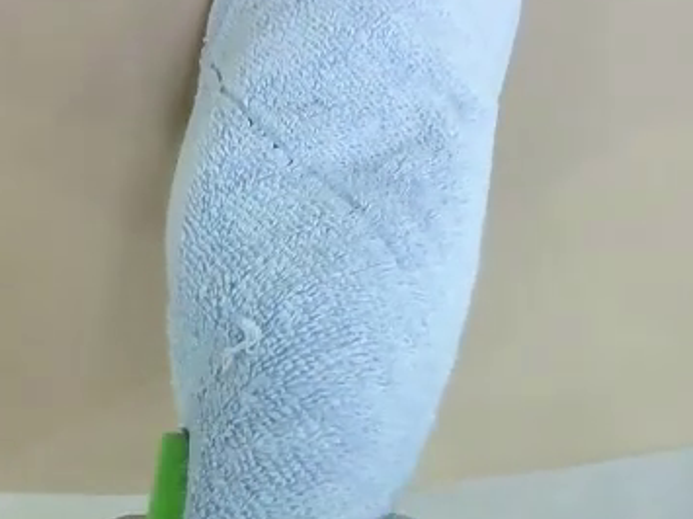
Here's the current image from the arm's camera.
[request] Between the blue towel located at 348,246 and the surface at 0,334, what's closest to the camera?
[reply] blue towel located at 348,246
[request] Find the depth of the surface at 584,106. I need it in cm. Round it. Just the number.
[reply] 29
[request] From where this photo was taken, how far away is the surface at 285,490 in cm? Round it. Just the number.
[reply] 11
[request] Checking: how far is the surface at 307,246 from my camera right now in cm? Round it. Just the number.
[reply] 13
